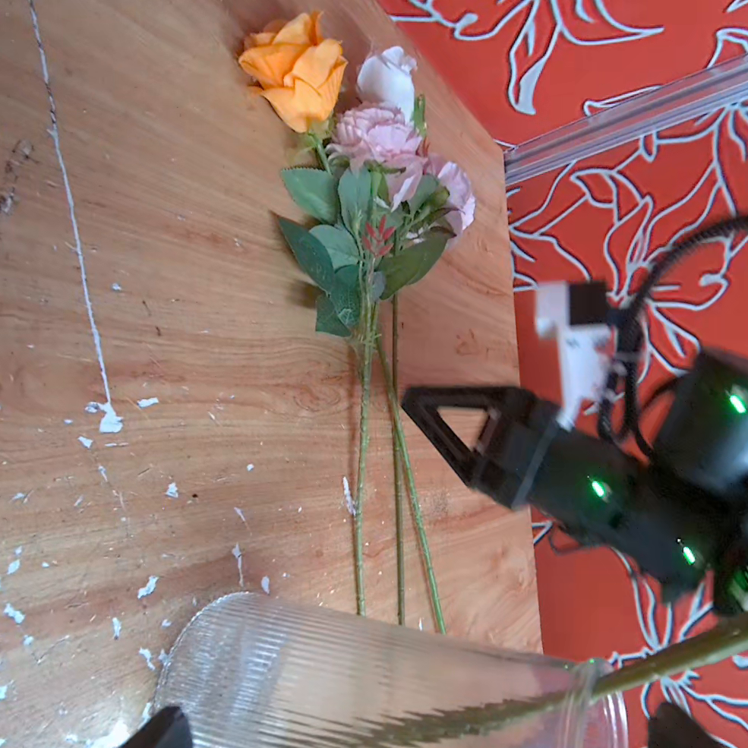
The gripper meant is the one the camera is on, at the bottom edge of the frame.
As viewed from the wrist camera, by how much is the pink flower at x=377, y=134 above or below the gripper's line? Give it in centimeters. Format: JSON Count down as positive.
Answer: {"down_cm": -10.5}
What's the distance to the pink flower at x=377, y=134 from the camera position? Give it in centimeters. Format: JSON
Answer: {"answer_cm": 35.5}
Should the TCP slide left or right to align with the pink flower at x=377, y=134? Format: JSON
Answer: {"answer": "left"}
